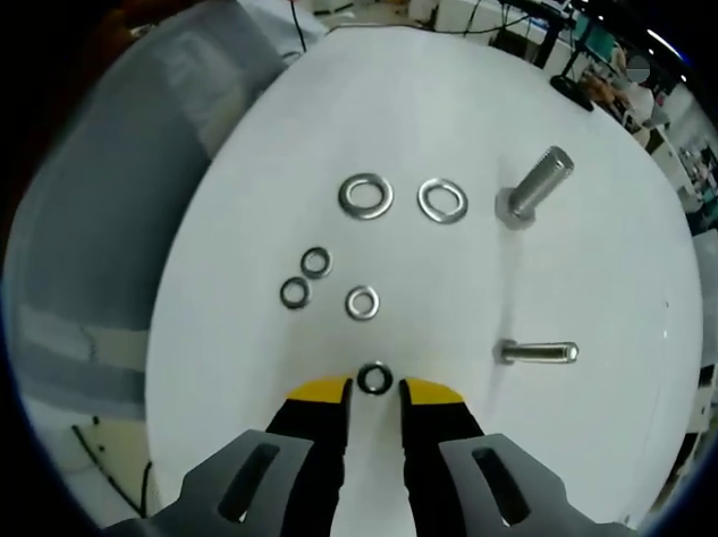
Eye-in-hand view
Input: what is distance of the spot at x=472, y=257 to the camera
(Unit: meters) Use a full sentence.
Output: The range from the camera to the spot at x=472, y=257 is 0.139 m.
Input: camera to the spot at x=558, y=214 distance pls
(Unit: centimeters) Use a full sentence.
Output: The z-distance from the camera to the spot at x=558, y=214 is 14.8 cm.
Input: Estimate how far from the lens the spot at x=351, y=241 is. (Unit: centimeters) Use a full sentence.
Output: The camera is separated from the spot at x=351, y=241 by 14.5 cm.
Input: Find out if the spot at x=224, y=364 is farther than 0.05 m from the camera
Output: Yep
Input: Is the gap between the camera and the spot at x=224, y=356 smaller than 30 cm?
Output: Yep
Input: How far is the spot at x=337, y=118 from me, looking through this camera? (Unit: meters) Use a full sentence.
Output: In camera coordinates, the spot at x=337, y=118 has a depth of 0.182 m.
